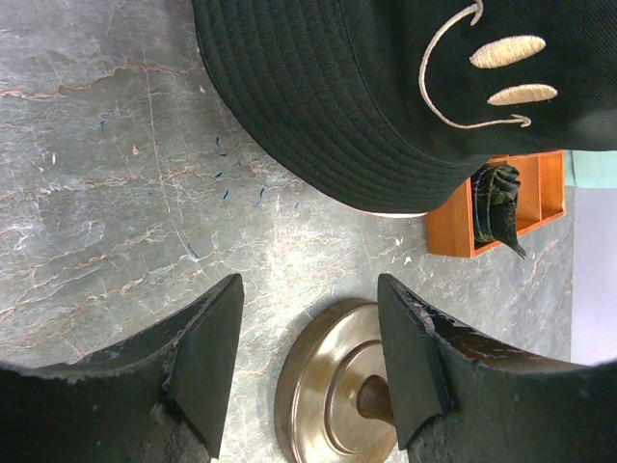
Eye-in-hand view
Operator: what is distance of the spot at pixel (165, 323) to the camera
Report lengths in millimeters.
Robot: about 94 mm
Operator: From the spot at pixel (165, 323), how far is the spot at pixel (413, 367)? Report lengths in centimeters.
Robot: about 6.3 cm
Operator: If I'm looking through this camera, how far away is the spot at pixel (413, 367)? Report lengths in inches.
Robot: about 3.7 in
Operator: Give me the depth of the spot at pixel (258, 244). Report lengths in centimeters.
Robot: about 26.7 cm
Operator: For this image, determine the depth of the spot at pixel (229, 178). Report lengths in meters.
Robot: about 0.250 m
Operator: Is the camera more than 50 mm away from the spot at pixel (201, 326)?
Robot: yep
